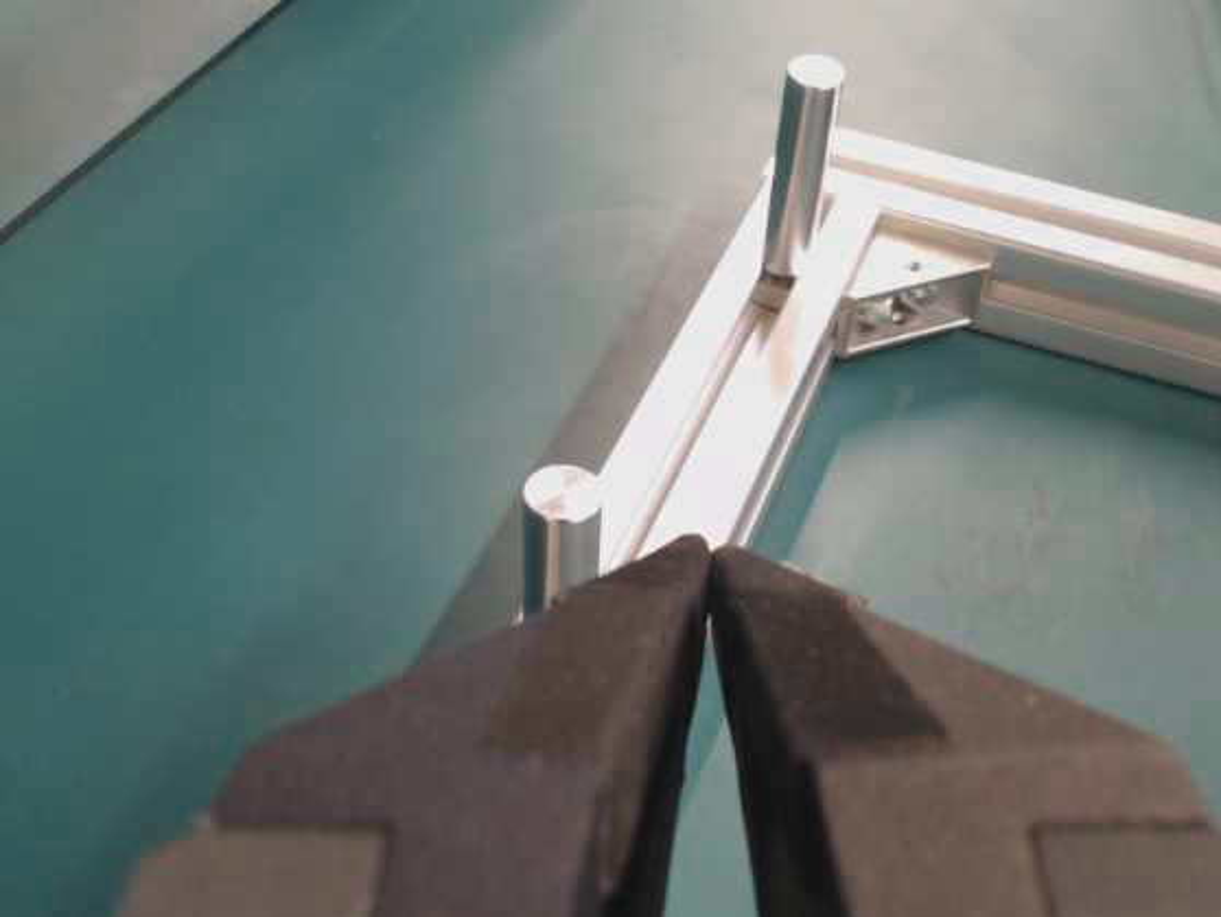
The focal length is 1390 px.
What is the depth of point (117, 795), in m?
0.27
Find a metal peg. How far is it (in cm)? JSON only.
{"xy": [561, 497], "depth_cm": 20.4}
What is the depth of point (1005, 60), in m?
0.48
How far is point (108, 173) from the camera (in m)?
0.40
